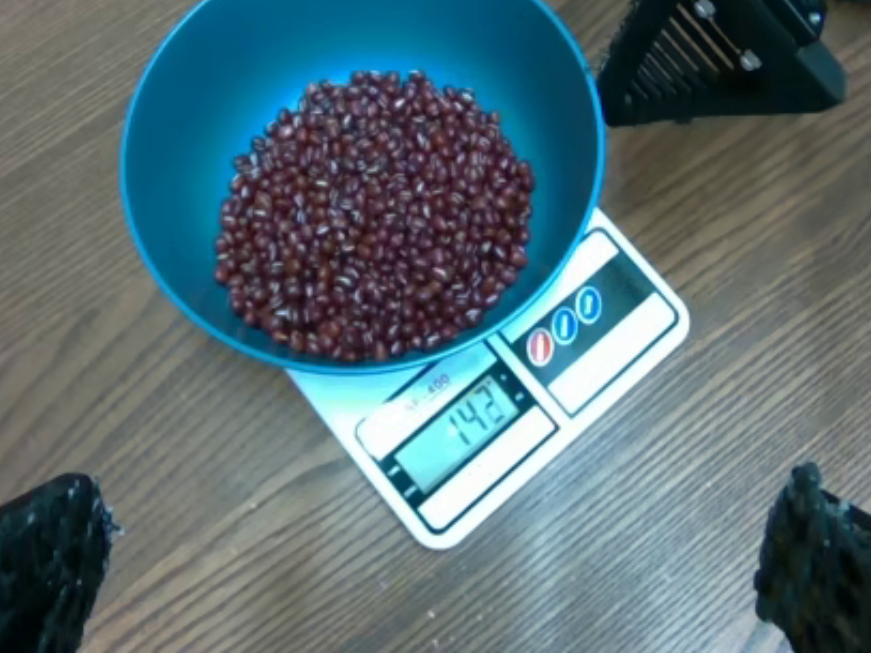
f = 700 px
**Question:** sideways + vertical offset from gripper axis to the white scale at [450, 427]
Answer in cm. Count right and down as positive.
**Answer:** 0.2, 11.5

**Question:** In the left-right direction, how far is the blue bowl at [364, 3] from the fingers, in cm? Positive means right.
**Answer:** -3.4

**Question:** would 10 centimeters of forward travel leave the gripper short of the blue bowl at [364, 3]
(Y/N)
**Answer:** Y

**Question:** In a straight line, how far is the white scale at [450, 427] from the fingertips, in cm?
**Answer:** 19.9

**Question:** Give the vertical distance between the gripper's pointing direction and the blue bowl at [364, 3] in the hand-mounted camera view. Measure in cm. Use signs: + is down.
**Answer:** -4.4

